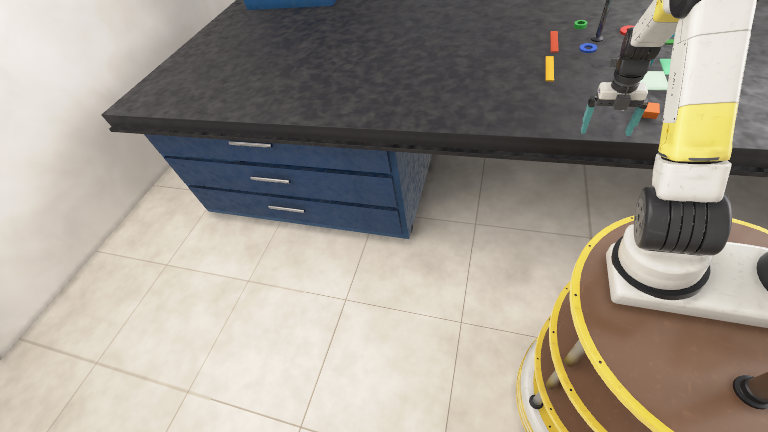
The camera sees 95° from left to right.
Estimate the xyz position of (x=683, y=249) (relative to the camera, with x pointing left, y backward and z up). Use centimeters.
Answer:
(-53.4, -63.4, -6.0)

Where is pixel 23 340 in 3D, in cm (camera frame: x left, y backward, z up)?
(203.7, -200.9, -70.4)

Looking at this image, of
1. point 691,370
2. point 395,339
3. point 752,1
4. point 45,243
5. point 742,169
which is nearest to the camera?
point 752,1

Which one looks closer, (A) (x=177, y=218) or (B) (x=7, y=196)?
(B) (x=7, y=196)

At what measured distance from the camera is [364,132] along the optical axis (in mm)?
1390

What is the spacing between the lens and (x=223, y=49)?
6.647 ft

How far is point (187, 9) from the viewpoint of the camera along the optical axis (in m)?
2.822

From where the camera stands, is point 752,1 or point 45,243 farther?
point 45,243

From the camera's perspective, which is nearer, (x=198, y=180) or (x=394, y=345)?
(x=394, y=345)

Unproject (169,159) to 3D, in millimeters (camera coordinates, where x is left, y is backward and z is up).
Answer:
(1206, -1999, 318)

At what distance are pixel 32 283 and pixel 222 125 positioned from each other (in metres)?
1.604

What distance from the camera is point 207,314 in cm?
194.0

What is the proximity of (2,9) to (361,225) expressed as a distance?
6.953ft

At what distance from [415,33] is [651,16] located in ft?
4.127

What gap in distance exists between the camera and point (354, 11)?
2090 mm

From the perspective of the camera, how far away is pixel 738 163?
3.569 ft

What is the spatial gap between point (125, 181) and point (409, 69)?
7.148ft

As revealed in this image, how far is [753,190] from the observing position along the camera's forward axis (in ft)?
6.314

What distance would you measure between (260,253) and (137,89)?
108.4cm

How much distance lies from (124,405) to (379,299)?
4.302ft

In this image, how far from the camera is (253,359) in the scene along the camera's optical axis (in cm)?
174.5

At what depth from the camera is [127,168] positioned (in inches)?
98.75

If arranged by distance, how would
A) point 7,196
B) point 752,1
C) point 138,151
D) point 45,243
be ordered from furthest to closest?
1. point 138,151
2. point 45,243
3. point 7,196
4. point 752,1
